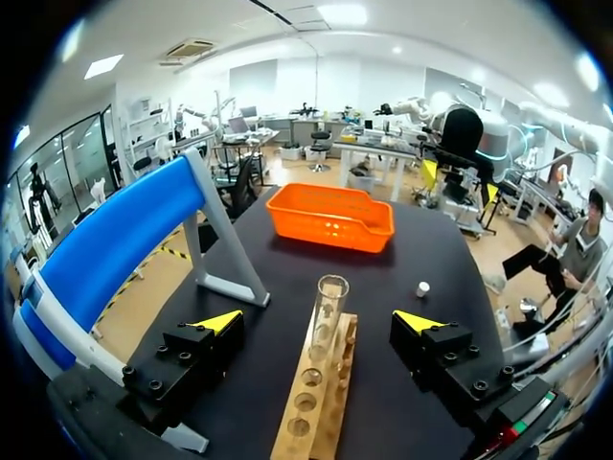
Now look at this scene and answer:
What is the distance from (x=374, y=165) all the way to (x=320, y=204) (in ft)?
10.021

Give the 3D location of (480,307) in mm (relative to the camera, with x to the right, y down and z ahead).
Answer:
(362, 149, 322)

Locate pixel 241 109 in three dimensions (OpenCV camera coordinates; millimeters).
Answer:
(-2079, -3637, 4565)

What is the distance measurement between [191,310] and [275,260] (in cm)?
21.3

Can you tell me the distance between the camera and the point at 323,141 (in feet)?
11.515

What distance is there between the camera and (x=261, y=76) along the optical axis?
13.419ft

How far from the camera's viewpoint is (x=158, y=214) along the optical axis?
0.161m

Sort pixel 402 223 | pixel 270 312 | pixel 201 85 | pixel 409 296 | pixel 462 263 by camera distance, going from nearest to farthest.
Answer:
pixel 270 312, pixel 409 296, pixel 462 263, pixel 402 223, pixel 201 85

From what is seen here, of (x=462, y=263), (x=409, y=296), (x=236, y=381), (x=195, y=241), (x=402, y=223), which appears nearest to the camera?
(x=236, y=381)

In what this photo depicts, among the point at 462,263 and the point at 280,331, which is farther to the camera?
the point at 462,263

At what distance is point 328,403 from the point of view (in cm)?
20.2

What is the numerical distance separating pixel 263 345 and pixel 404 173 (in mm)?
3707

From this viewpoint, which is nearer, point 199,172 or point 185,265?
point 199,172

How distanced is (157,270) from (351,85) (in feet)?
16.978

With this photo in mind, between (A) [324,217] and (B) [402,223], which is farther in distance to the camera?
(B) [402,223]

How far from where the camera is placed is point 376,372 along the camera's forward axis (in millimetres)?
250

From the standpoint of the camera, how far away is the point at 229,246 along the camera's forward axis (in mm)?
270

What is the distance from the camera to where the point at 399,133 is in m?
3.149

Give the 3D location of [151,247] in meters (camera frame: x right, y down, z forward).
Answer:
(-0.162, 0.008, 0.152)

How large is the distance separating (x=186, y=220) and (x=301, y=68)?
18.303 feet

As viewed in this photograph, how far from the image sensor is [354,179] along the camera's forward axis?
2347mm

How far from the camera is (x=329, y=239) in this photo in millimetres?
469

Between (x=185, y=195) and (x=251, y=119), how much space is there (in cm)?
572.5
